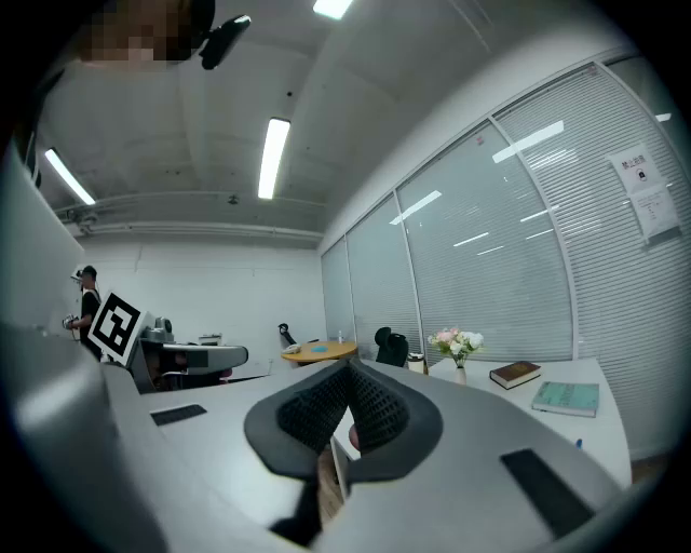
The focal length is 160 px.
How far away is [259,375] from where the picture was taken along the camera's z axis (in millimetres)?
2569

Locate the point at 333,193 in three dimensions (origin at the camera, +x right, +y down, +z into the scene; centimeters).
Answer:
(-28.8, -162.7, 298.3)

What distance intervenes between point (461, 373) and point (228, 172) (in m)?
4.00

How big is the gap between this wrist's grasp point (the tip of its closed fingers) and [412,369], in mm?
849

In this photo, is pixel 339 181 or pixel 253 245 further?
pixel 253 245

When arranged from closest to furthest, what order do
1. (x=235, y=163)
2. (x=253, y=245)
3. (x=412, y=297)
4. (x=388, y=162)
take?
(x=412, y=297) < (x=388, y=162) < (x=235, y=163) < (x=253, y=245)

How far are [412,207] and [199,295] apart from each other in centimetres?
369.0

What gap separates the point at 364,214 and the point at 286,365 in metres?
2.96

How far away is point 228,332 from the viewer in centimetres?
253.6

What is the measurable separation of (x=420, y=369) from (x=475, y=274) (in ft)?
2.43

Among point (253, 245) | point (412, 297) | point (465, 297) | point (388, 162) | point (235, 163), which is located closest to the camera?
point (465, 297)

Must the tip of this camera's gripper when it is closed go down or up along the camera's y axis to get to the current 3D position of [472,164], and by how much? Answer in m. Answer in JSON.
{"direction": "up", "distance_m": 0.894}

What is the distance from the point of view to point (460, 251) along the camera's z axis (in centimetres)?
106.1

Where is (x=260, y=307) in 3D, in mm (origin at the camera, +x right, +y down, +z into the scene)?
(-1654, 566, 2880)

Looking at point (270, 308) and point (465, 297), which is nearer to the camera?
point (465, 297)

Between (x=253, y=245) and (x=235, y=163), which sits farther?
(x=253, y=245)

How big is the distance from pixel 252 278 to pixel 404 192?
295.7cm

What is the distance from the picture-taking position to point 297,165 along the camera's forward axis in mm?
2525

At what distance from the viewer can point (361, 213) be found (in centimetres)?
216.4

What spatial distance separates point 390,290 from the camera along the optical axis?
67.05 inches

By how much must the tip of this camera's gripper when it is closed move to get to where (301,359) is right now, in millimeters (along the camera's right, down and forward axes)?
(-480, 810, 1492)

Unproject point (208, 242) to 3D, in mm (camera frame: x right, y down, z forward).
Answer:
(-2815, -710, 2707)

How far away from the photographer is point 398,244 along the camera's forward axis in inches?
62.99

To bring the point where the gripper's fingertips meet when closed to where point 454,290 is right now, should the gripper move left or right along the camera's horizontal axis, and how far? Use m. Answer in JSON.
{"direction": "right", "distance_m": 0.802}

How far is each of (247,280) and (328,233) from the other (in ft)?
5.97

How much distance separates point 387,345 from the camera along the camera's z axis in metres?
1.07

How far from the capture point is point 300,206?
3312 mm
